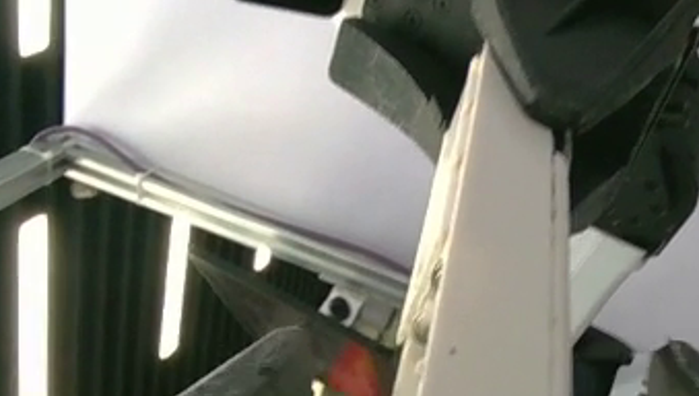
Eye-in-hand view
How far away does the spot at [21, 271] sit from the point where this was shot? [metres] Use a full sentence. The range from the camera to the spot at [21, 271] is 2.755 metres.
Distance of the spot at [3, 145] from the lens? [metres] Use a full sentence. The spot at [3, 145] sits 2.623 metres from the camera.
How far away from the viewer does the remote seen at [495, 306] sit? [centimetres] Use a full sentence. The range from the camera to the remote seen at [495, 306] is 13.1 centimetres.
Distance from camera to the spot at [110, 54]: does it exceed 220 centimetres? No
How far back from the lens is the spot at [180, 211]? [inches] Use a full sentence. The spot at [180, 211] sits 36.9 inches from the camera.
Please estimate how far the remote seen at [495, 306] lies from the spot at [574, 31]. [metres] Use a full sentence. The actual distance between the remote seen at [495, 306] and the spot at [574, 31] is close to 0.108 metres.
